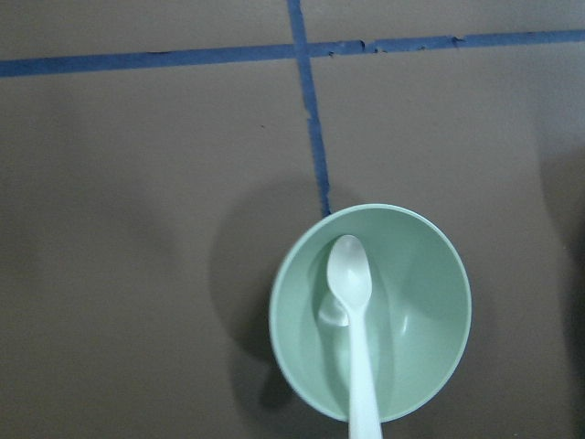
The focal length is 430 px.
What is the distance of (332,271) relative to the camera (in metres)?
0.286

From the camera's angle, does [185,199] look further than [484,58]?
No

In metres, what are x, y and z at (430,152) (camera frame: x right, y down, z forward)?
(0.105, -0.054, 0.327)

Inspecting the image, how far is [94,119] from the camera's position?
0.263m

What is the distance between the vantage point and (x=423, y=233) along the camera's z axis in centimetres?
27.1

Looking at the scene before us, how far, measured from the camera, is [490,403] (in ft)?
1.132

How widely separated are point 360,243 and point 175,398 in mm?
160

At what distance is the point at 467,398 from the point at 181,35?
1.124 ft

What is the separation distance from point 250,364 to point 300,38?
8.99 inches

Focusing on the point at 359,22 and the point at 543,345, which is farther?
the point at 543,345

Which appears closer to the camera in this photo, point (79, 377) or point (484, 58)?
point (79, 377)

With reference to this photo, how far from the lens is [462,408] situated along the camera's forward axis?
1.109ft

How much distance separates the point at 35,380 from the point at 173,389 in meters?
0.082

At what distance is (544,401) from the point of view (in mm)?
359

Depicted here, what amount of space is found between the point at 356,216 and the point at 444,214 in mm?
106

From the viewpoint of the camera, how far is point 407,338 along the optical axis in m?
0.299

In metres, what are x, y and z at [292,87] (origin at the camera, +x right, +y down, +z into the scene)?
(-0.001, -0.094, 0.296)

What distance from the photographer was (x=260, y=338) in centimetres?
29.4

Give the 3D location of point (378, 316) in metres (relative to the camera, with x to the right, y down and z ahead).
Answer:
(0.062, 0.069, 0.308)

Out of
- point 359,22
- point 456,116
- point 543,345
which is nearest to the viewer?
point 359,22

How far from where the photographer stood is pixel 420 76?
32.3cm

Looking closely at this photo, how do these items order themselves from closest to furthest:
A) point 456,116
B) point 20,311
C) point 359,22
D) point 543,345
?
point 20,311, point 359,22, point 456,116, point 543,345

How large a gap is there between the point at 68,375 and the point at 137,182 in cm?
12.7
